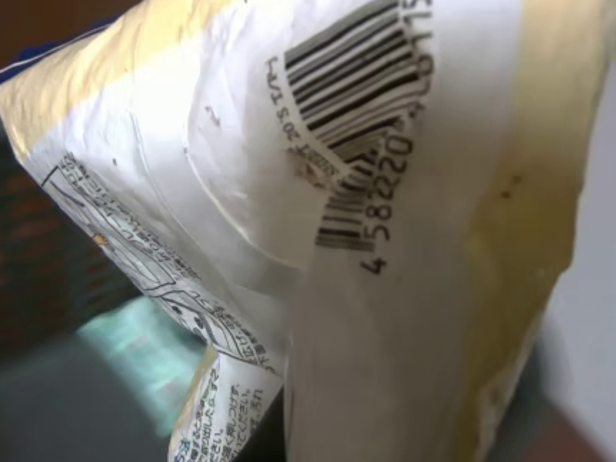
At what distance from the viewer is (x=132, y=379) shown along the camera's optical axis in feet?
1.411

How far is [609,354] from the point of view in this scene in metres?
0.541

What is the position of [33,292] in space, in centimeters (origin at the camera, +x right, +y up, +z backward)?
(-20.7, -4.7, -36.7)

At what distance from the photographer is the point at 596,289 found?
53.7cm

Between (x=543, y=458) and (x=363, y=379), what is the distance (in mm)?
633

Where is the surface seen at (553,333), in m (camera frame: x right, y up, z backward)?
(0.327, -0.137, -0.593)

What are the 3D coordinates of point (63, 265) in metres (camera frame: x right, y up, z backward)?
(-0.183, -0.026, -0.362)

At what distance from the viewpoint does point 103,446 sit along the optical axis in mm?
401

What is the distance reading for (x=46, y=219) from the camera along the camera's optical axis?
31.6cm

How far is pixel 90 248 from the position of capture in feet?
1.195

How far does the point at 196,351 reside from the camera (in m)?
0.450

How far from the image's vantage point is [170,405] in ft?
1.382

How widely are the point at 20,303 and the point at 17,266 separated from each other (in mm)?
47

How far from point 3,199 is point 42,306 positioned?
0.131 metres

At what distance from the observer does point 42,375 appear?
0.418m

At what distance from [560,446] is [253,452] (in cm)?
67.3

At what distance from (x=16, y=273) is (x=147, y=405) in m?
0.166
